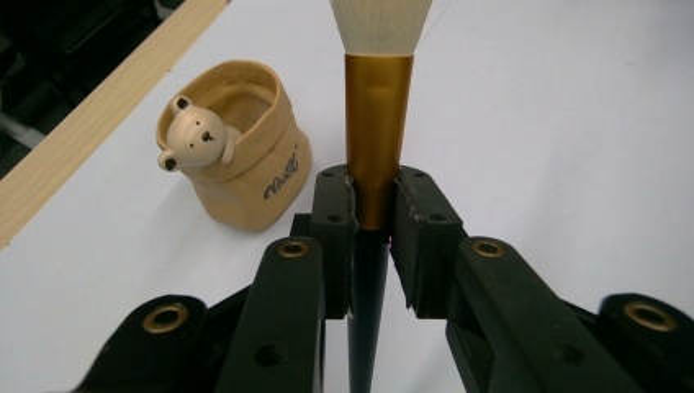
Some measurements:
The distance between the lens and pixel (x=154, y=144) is 297 mm.
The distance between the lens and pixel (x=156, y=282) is 236 mm.
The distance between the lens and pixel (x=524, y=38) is 291 mm.
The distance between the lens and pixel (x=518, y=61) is 279 mm.
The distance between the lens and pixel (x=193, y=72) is 332 mm.
